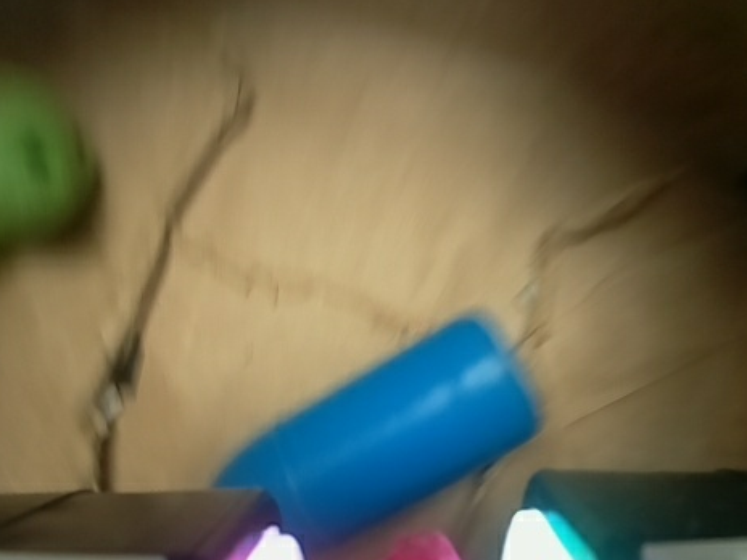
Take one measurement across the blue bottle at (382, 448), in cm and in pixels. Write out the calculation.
Physical size ≈ 3.2 cm
Opposite edges: (345, 385), (415, 503)
Size in the image = √((415 − 345)² + (503 − 385)²) = 137 px
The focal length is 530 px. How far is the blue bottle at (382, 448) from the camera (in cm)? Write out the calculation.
Distance from the camera = focal length × physical size ÷ size in the image = 530 × 3.2 ÷ 137 = 12.4 cm
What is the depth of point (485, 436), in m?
0.118
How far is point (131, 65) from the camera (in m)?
0.148
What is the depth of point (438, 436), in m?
0.116
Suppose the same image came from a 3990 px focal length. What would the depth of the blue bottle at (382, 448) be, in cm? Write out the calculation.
Distance from the camera = focal length × physical size ÷ size in the image = 3990 × 3.2 ÷ 137 = 93.2 cm
